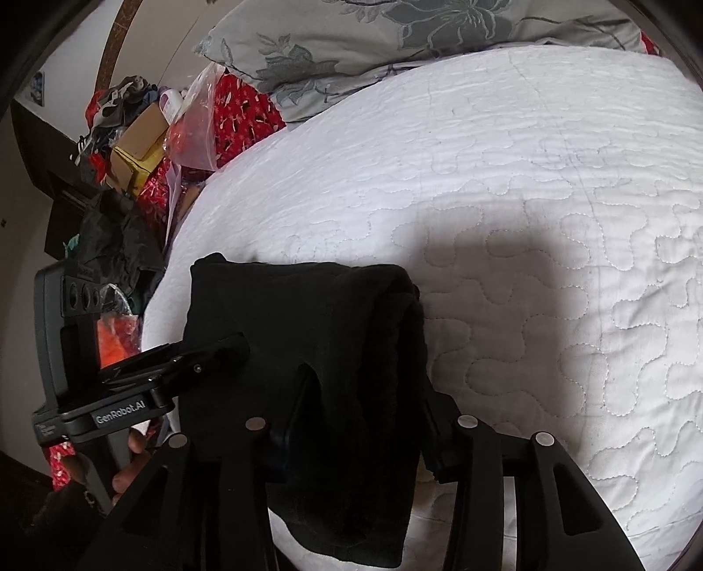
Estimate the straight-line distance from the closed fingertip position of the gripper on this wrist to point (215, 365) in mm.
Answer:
86

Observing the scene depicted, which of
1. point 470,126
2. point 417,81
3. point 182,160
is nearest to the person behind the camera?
point 470,126

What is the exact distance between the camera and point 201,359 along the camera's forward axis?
13.6cm

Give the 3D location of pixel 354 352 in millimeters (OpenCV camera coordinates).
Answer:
(-1, 18, 94)

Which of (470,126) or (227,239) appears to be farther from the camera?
(227,239)

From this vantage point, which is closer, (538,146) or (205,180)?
(538,146)

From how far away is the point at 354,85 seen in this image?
319 mm

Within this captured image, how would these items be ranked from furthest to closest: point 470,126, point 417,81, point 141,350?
point 141,350 > point 417,81 > point 470,126

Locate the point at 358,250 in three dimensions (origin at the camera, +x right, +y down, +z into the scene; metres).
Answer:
(0.000, -0.032, 0.169)

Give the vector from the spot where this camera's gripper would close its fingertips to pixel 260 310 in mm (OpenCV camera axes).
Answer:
(-54, -31, 12)

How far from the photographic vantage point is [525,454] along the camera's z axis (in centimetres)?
6.1

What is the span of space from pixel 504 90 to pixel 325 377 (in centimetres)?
24.9

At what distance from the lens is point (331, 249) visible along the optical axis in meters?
0.181

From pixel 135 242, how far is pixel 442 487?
2.732 feet

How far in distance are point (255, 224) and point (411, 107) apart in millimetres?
200

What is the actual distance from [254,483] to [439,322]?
0.337ft

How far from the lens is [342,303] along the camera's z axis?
10.2cm

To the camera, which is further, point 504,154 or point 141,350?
point 141,350

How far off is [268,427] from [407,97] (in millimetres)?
292

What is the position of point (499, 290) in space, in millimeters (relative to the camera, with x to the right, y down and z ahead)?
(65, -4, 112)

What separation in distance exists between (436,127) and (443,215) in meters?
0.091

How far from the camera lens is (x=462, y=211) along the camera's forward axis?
0.136 m

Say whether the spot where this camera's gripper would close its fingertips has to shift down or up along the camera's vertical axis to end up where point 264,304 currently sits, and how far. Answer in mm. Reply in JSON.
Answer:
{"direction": "up", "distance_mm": 34}

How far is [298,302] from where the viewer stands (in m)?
0.124

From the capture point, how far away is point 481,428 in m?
0.070

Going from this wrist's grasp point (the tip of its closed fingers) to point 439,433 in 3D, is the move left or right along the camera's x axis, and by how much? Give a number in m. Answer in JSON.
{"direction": "right", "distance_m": 0.023}

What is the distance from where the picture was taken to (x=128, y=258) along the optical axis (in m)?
0.522
